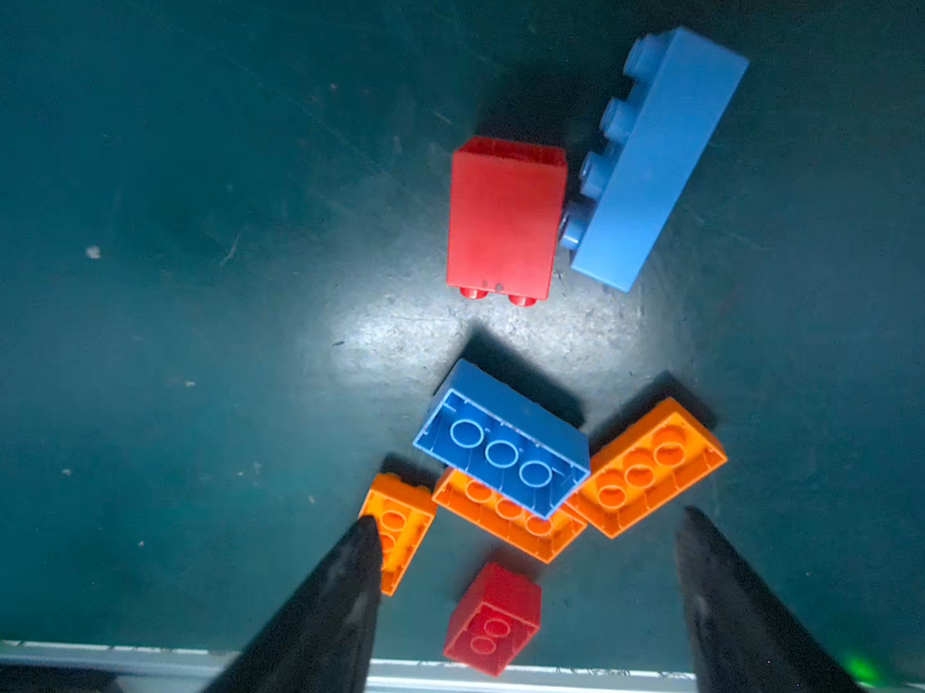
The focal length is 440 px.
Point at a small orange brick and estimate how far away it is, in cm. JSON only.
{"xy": [401, 507], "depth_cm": 20.0}
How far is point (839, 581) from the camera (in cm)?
21.8
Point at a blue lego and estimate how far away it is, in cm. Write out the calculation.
Location: (656, 127)
Edge pixels: (605, 136), (688, 178)
Size in the image = √((688 − 605)² + (178 − 136)²) = 93 px
Physical size ≈ 2.4 cm
Distance from the camera = focal length × physical size ÷ size in the image = 440 × 2.4 ÷ 93 = 11.4 cm
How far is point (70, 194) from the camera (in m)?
0.17
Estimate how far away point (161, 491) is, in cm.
22.7
